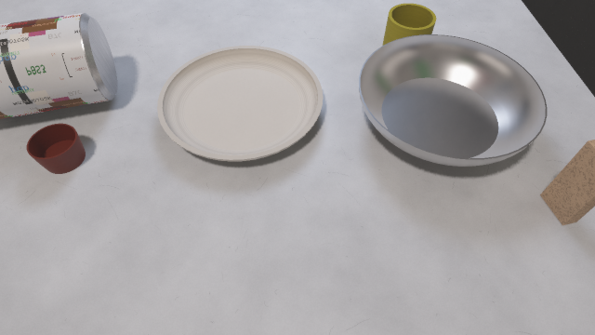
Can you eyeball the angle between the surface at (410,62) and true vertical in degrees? ~45 deg
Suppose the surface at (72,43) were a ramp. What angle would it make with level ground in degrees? ~34 deg
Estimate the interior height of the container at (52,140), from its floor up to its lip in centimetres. ~1.7 centimetres
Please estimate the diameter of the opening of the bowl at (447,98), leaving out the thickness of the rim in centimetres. ~14.5 centimetres
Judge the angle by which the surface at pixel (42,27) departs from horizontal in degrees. ~3 deg
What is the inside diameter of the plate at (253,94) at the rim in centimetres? ~13.5 centimetres
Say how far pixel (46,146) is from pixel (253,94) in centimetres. ~17.7 centimetres
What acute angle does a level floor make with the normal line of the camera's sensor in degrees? ~53 deg
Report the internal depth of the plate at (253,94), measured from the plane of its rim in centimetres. ~1.3 centimetres
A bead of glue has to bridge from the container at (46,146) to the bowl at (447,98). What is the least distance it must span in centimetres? ~22.6 centimetres
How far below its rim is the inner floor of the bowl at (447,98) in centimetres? ~3.1 centimetres
